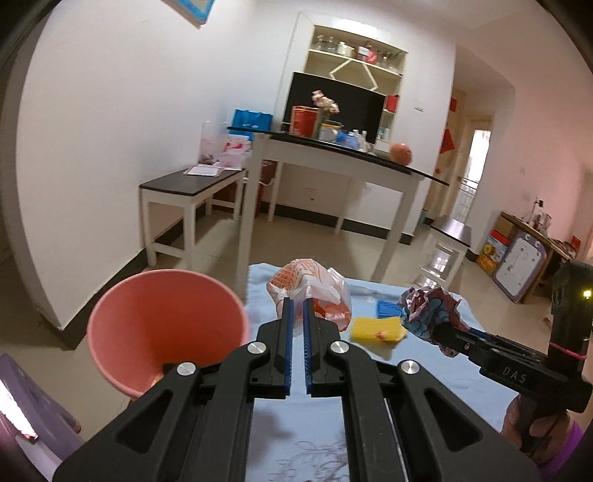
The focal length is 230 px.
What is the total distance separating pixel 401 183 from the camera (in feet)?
2.593

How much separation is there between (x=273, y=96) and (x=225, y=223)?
3.774 feet

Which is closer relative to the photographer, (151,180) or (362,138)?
(151,180)

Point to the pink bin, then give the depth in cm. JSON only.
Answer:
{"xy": [167, 326], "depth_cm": 33.8}

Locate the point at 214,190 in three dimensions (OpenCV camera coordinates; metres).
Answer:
(-0.449, -0.291, 1.160)

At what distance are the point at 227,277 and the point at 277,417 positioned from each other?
103.9 cm

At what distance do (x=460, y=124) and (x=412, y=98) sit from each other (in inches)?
72.08

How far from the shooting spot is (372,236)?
2158 mm

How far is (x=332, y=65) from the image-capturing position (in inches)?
62.62

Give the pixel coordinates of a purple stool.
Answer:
(33,412)

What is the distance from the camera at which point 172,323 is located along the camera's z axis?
0.341 m

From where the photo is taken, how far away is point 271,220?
77.19 inches

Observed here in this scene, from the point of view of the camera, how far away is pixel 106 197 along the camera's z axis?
2.169 feet

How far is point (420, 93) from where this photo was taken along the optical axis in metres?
1.519

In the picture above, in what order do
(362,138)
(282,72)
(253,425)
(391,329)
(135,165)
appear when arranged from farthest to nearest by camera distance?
1. (282,72)
2. (362,138)
3. (135,165)
4. (391,329)
5. (253,425)

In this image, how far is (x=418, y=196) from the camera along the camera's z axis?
1985mm

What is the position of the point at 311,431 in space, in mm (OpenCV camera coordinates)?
(15, 204, 186)

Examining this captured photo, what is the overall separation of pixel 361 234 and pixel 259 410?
2.068m

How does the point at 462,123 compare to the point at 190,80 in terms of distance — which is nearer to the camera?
the point at 190,80
